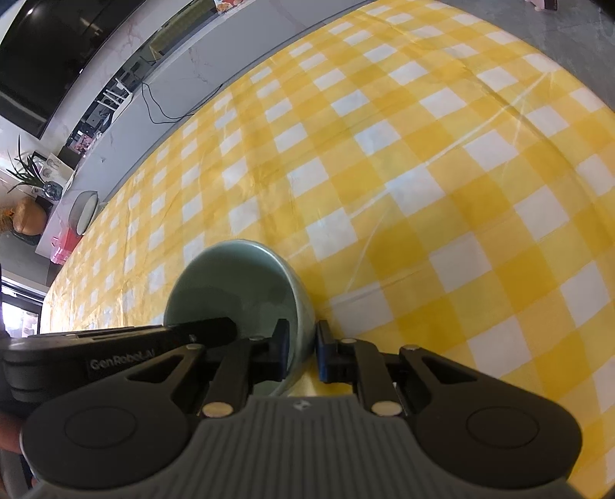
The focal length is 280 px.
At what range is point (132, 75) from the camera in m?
1.187

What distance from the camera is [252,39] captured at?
1.093 metres

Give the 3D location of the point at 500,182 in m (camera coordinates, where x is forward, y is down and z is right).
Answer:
(0.141, -0.046, 0.120)

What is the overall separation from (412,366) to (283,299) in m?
0.100

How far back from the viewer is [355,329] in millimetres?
159

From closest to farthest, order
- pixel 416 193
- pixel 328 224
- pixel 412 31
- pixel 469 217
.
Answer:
pixel 469 217 → pixel 416 193 → pixel 328 224 → pixel 412 31

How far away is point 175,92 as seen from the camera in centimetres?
120.9

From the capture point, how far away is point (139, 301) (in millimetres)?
277

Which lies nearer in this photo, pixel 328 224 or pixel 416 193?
pixel 416 193

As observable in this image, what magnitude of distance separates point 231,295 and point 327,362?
3.65 inches

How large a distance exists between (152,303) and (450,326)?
0.868 feet

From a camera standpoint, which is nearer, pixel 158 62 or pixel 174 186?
pixel 174 186

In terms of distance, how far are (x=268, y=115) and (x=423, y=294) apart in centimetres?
23.3

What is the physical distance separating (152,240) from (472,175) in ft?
1.040

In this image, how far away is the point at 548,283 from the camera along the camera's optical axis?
112 mm

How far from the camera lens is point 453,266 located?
143 mm

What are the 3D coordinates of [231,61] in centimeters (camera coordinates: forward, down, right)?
(116.9, -98.9, -36.0)

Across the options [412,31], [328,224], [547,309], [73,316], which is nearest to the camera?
[547,309]

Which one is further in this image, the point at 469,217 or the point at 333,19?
the point at 333,19

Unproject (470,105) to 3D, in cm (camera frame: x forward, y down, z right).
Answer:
(16.6, -11.4, 12.4)

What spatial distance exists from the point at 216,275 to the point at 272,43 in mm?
1464

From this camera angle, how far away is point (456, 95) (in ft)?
0.571

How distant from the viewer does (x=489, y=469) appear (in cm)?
3.3
